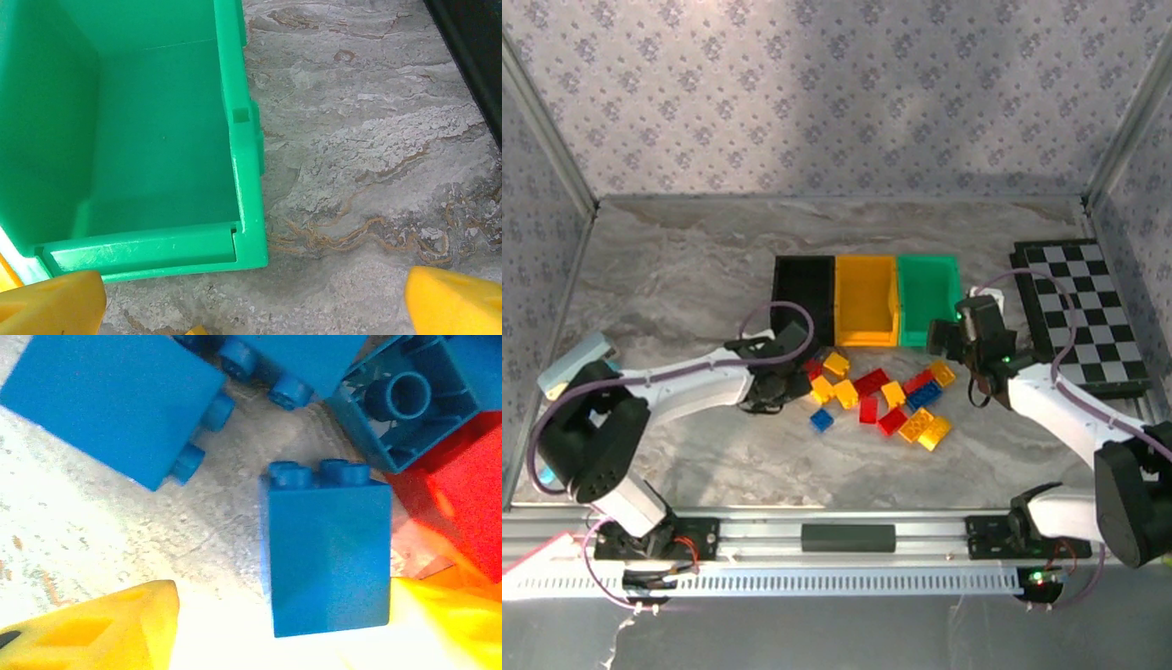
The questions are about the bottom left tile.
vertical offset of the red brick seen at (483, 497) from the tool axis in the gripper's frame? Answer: up 2.7 centimetres
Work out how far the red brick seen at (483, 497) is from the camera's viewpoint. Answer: 8.9 centimetres
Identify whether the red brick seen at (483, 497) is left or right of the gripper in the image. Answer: right
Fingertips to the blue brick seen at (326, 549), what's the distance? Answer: 2.1 centimetres
